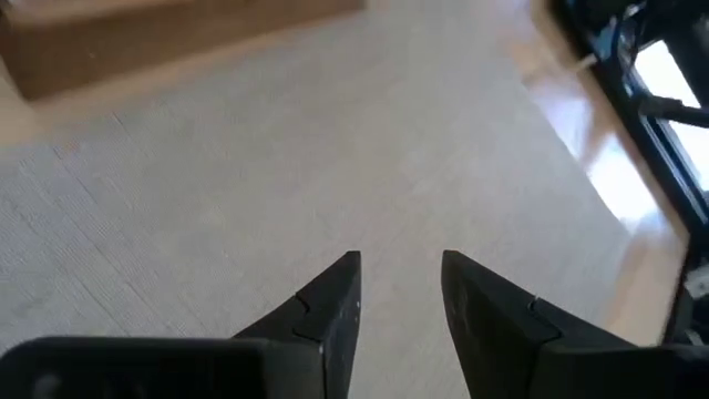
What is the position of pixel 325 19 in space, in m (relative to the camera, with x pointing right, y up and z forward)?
(-0.025, 0.140, 0.271)

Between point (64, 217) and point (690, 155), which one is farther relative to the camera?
point (690, 155)

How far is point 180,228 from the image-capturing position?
18.2cm

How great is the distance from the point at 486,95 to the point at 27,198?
35.1 cm

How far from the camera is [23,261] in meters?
0.149

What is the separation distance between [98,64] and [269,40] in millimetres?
104

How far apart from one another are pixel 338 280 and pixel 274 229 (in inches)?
5.20

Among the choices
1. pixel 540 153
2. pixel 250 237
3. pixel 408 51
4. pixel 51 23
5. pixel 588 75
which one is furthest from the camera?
pixel 588 75

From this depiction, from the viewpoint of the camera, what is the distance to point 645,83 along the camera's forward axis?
50.0cm

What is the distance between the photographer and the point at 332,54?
0.266m

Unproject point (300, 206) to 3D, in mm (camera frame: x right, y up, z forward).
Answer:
(-35, -2, 220)

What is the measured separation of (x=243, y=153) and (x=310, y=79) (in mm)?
77

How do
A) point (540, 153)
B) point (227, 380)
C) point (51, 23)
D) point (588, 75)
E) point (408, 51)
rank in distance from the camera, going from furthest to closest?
point (588, 75) → point (540, 153) → point (408, 51) → point (51, 23) → point (227, 380)

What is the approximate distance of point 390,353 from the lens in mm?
222

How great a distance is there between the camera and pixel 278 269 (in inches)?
7.95

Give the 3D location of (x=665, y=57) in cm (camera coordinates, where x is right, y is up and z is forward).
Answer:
(61.5, 29.3, 71.0)

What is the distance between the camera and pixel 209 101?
0.209m

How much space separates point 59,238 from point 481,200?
11.00 inches

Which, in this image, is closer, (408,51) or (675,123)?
(408,51)

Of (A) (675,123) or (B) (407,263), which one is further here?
(A) (675,123)

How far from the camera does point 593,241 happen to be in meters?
0.375

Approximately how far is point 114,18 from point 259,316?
15.6 cm

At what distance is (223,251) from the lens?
19.0 cm
